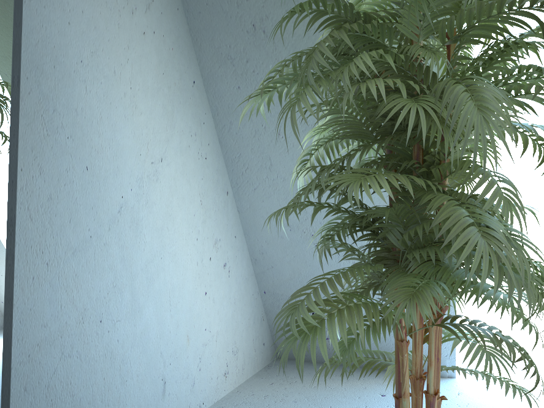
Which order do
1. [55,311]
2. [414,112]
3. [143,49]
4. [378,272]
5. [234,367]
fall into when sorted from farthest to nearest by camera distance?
[234,367] → [143,49] → [55,311] → [378,272] → [414,112]

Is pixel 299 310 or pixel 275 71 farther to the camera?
pixel 275 71

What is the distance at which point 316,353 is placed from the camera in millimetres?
3437

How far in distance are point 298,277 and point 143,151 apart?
135cm

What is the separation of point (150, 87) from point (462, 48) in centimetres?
122

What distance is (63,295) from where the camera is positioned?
1.67 m

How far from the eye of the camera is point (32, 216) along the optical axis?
155 cm

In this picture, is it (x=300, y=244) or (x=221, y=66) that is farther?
(x=300, y=244)

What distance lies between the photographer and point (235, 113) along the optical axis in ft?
8.46

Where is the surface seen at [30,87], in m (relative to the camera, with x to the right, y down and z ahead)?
(-0.68, -0.33, 1.54)

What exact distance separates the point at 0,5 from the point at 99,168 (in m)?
0.57

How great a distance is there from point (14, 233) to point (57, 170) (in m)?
0.24

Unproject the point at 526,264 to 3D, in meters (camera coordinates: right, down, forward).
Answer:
(0.50, 0.12, 1.06)

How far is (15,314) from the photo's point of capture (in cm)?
150

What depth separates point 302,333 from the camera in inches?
46.2

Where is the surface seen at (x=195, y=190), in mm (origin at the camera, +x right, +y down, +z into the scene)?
(-348, -63, 2473)

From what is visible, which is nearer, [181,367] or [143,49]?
[143,49]

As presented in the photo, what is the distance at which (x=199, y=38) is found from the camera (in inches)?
94.7

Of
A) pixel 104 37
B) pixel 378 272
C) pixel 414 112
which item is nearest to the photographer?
pixel 414 112

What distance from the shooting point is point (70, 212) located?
67.0 inches

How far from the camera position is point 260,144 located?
8.65 ft

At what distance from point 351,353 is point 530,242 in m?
0.52

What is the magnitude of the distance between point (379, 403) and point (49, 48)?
2.21m
